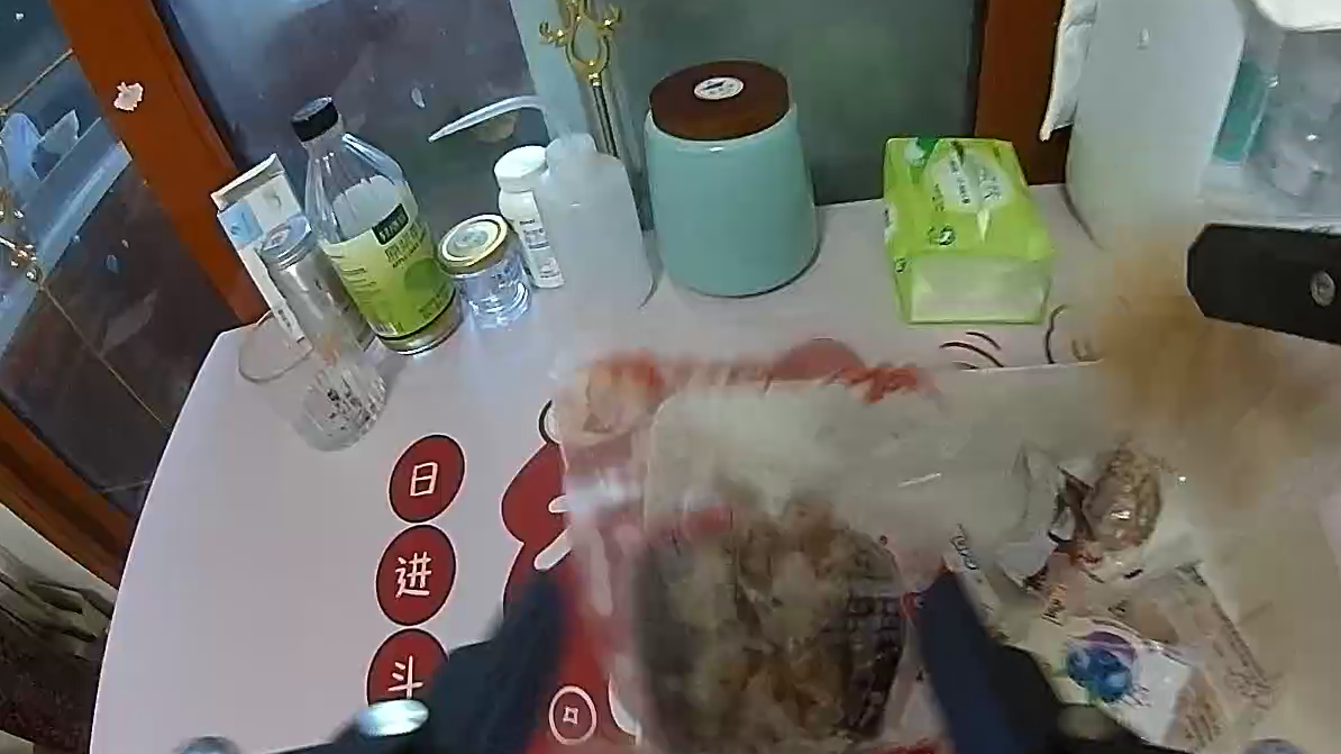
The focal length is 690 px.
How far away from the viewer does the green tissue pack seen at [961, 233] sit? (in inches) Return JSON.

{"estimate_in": 15.5}

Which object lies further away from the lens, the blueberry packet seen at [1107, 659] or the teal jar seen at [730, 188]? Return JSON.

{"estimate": "teal jar"}

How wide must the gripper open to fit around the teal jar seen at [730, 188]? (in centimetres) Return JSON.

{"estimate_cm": 10.3}

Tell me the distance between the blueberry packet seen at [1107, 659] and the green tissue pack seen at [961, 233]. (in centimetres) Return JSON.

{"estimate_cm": 26.3}

